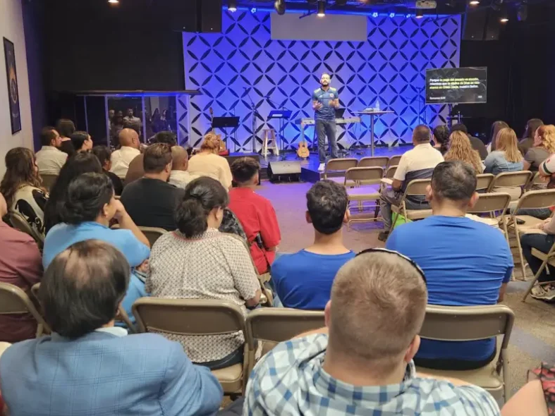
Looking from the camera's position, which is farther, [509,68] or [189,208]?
[509,68]

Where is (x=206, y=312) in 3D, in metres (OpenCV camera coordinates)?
(-0.28, 0.41, 2.37)

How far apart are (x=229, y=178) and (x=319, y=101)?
5.76m

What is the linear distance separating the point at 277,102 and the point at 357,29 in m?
2.46

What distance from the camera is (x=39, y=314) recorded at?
9.16ft

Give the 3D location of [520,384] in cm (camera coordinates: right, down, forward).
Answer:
(131, 95, 311)

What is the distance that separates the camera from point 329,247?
2.63 m

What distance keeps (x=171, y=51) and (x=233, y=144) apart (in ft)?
8.00

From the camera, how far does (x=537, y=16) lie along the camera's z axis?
12190 millimetres

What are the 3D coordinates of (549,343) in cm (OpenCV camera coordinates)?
(173, 86, 367)

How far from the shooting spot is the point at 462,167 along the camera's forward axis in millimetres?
2916

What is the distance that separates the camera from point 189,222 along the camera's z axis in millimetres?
2641

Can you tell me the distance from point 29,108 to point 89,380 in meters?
8.14

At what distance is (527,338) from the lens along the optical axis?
374 centimetres

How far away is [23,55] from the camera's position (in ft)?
28.7

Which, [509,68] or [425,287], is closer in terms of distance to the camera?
[425,287]

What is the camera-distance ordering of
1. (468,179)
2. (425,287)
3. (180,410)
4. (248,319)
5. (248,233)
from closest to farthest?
(425,287), (180,410), (248,319), (468,179), (248,233)

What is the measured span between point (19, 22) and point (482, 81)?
9.77 metres

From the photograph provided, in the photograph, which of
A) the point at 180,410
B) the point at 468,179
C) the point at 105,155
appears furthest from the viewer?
the point at 105,155

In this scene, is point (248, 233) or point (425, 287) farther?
point (248, 233)

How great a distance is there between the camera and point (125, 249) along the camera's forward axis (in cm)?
286

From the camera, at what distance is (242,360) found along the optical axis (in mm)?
2636

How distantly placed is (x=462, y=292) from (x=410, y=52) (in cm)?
1260
